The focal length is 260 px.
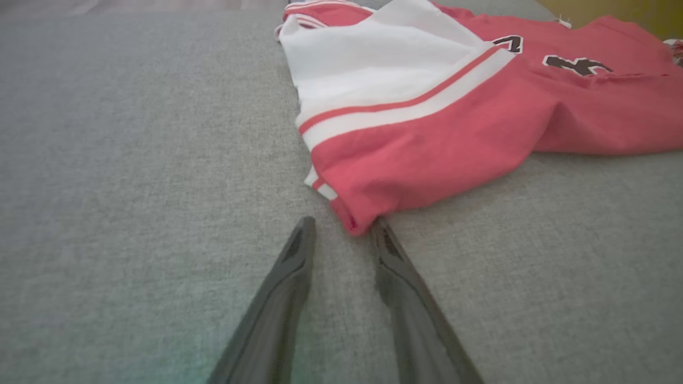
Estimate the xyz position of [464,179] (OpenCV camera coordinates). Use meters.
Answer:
(0.054, -0.010, 0.115)

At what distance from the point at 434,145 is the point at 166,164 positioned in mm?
120

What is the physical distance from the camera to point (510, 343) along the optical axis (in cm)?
8.8

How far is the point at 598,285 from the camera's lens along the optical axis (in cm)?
10.4

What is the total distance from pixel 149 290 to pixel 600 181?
0.705 ft

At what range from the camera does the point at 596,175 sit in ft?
0.453

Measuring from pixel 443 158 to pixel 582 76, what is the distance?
0.186 metres

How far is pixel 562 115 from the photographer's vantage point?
12.9cm

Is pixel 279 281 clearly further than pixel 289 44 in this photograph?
No

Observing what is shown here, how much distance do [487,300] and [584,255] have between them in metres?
0.055

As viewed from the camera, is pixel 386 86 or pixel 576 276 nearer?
pixel 576 276

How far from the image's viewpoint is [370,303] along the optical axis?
9.0cm

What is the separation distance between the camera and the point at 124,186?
0.343 feet

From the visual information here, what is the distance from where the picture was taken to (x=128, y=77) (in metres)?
0.151

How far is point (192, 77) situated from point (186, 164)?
0.074 meters

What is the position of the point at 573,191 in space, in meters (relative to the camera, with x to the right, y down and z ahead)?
(0.119, -0.006, 0.130)

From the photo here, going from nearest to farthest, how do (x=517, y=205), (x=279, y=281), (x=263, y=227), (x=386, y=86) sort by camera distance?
(x=279, y=281), (x=263, y=227), (x=517, y=205), (x=386, y=86)

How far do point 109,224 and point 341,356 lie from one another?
9.7 centimetres

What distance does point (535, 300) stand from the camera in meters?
0.097

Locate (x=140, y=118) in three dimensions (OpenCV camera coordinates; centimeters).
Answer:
(-10.2, -4.3, 12.9)

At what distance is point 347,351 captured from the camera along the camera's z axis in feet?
0.267

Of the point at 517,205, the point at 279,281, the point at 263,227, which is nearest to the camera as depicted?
the point at 279,281
